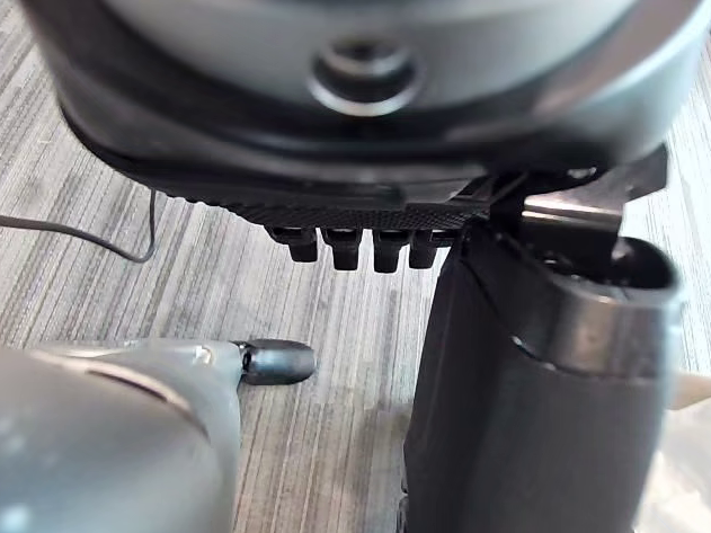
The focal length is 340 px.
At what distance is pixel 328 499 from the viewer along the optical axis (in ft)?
1.71

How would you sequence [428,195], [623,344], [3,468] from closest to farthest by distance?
[623,344] → [428,195] → [3,468]

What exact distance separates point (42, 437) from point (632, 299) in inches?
6.09

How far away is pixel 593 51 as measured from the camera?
0.04 metres

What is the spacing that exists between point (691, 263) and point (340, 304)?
31.22 inches

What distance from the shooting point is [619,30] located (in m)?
0.04

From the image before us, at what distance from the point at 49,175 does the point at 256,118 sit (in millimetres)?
739

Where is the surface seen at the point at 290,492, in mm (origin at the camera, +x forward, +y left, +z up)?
(512, 102, -355)

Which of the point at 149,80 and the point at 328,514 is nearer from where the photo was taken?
the point at 149,80

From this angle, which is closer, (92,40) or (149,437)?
(92,40)

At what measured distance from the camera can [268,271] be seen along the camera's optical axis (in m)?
0.60

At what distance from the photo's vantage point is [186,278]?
57.5cm

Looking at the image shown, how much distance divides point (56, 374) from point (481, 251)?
156mm

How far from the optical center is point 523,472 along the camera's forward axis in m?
0.05

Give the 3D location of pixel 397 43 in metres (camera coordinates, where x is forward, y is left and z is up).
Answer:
(0.046, -0.006, 0.029)

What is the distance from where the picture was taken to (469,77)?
0.05 metres

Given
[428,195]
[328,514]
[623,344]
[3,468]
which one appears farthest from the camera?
[328,514]

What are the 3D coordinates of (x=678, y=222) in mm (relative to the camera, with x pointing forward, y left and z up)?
(747, -746, 101)

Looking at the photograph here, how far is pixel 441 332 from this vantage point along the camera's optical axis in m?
0.06

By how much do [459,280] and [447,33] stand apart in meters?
0.04

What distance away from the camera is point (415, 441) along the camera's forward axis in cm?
6.5

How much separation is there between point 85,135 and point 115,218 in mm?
640
